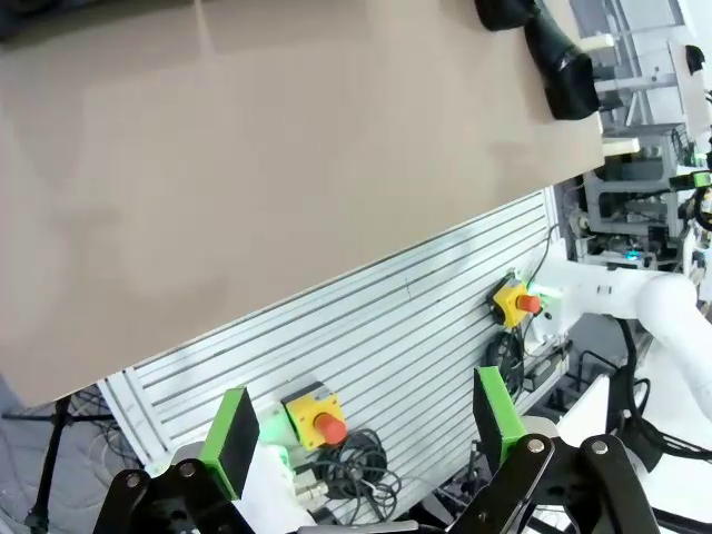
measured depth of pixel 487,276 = 33.3 inches
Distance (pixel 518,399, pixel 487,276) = 14.1 inches
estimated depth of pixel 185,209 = 14.9 inches
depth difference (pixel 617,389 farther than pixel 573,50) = 64.0 inches
